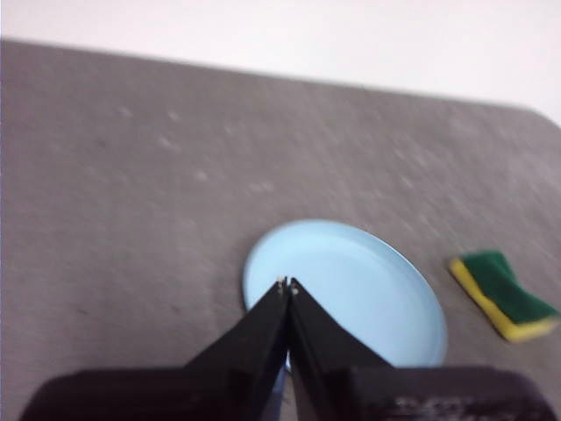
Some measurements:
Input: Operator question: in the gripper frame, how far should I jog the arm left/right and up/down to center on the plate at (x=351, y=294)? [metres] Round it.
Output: 0.07 m right, 0.15 m down
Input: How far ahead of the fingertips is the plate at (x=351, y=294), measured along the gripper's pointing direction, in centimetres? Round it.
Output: 25 cm
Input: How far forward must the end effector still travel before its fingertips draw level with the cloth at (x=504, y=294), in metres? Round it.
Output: 0.27 m
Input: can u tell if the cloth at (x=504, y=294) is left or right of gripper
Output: right
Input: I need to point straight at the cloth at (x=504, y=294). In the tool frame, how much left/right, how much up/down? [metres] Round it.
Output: 0.24 m right, 0.17 m down
